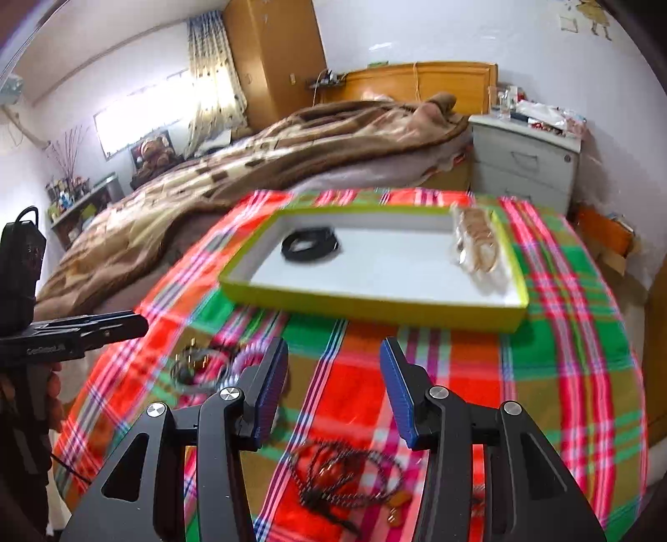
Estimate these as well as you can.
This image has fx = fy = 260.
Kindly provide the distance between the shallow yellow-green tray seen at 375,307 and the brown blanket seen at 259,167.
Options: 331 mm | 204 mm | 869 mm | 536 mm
536 mm

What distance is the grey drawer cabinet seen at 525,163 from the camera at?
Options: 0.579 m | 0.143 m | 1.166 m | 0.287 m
0.579 m

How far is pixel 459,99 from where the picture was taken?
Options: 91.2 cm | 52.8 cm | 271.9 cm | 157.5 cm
91.2 cm

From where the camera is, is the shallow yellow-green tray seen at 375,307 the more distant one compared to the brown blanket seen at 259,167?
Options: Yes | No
No

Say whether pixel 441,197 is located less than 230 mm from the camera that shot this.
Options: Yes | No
No

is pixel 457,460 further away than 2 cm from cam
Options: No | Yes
Yes

